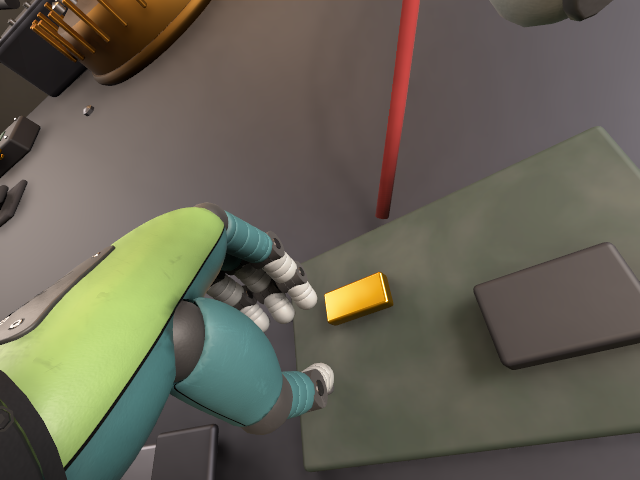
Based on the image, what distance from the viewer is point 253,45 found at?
0.517 meters

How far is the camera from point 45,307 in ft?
0.250

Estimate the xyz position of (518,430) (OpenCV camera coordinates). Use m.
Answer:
(0.089, 0.085, 0.151)

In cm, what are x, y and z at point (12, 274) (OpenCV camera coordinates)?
(-55.7, 6.3, 61.5)

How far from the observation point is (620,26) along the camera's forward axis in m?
0.231

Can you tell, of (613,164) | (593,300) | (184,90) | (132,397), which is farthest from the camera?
(184,90)

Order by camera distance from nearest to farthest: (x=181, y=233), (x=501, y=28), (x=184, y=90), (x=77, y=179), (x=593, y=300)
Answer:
(x=181, y=233) → (x=593, y=300) → (x=501, y=28) → (x=184, y=90) → (x=77, y=179)

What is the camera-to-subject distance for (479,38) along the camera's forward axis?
29.1 cm

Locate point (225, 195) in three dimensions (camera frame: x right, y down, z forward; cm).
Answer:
(-10.6, -5.0, 38.2)

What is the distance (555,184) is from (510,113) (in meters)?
0.088

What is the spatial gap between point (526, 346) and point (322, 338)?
124 millimetres

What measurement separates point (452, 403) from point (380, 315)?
0.062 meters

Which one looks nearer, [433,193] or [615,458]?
[615,458]

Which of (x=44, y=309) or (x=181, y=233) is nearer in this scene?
(x=44, y=309)

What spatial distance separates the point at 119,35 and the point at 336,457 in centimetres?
85.3

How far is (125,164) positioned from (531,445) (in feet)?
2.075

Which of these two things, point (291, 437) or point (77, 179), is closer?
point (291, 437)

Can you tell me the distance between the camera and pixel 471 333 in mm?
178

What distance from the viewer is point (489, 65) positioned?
0.896 ft

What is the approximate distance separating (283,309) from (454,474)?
122mm

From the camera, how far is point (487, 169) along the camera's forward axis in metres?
0.235

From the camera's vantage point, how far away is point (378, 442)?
184mm

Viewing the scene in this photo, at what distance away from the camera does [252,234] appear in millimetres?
158
